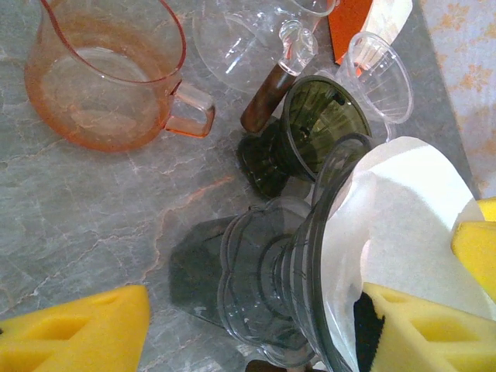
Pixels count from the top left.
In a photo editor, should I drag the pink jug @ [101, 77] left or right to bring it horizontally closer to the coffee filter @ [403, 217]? right
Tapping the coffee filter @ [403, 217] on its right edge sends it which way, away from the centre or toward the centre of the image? toward the centre
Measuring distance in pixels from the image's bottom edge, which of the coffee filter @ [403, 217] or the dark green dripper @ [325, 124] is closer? the coffee filter
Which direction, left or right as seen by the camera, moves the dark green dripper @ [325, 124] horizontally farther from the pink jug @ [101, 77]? right
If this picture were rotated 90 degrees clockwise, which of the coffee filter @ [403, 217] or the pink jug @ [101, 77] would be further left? the coffee filter
